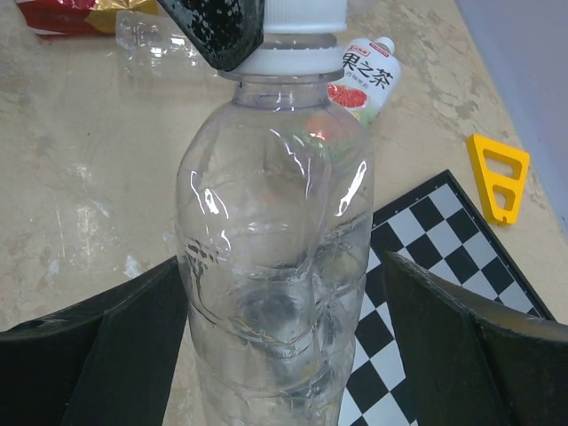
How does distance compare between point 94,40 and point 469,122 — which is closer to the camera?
point 94,40

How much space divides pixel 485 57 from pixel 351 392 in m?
0.569

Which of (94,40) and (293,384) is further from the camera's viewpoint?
(94,40)

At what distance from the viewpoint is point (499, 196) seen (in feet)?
1.566

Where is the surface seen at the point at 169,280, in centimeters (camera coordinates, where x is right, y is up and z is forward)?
(-4.0, -2.1, 11.6)

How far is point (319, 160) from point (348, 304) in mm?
57

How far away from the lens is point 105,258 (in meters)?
0.336

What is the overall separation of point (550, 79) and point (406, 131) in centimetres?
23.9

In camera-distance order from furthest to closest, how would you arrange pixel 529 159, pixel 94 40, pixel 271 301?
1. pixel 529 159
2. pixel 94 40
3. pixel 271 301

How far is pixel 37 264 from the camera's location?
0.321m

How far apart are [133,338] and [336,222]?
0.063 m

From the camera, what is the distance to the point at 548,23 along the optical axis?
1.635 feet

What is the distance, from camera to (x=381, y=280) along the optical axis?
0.375 metres

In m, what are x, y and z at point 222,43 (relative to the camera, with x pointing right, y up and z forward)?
(-0.014, 0.036, 0.072)

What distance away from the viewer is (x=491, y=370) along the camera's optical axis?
0.220 feet

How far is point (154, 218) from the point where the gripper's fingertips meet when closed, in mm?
253

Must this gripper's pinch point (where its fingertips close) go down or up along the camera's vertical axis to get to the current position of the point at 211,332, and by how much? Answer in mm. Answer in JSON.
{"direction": "down", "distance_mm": 19}

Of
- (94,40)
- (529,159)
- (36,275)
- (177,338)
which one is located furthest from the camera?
(529,159)

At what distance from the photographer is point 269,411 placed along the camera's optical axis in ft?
0.412

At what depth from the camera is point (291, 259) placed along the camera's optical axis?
9.8 centimetres

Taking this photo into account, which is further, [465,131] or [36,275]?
[465,131]

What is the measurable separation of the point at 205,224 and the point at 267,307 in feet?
0.102

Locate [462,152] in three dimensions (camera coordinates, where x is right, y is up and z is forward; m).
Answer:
(0.244, 0.094, 0.492)

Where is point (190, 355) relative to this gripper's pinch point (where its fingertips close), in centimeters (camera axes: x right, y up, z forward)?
(-9.3, -11.1, 17.7)

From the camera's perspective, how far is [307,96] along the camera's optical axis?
0.284ft

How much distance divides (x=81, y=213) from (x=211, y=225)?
31.2 cm

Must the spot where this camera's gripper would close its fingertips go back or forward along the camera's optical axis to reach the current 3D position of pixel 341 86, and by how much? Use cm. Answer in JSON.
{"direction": "forward", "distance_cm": 22.0}
